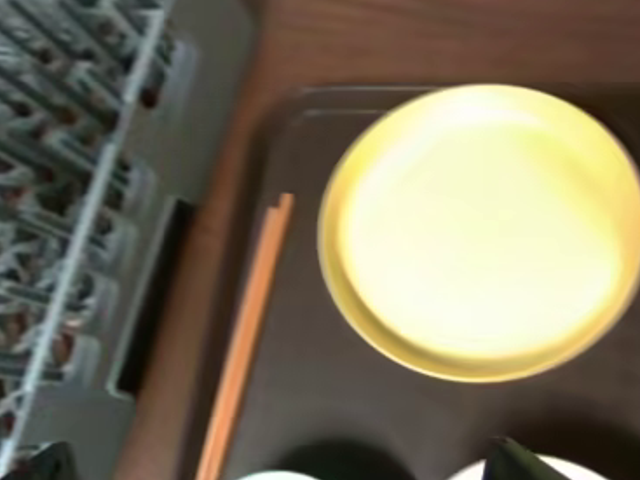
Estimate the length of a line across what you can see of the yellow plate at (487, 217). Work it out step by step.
Real size ≈ 18.5 cm
Edges: (484, 86), (484, 381)
Size in pixels = 381 - 86 = 295 px
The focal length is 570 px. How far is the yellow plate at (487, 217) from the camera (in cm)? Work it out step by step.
Distance from the camera = focal length · real size / size in pixels = 570 · 18.5 / 295 = 35.7 cm
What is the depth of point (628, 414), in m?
0.31
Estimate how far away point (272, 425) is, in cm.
37.8
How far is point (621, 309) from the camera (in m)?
0.30
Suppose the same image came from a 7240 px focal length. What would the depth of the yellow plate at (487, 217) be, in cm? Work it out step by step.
Distance from the camera = focal length · real size / size in pixels = 7240 · 18.5 / 295 = 454.0 cm
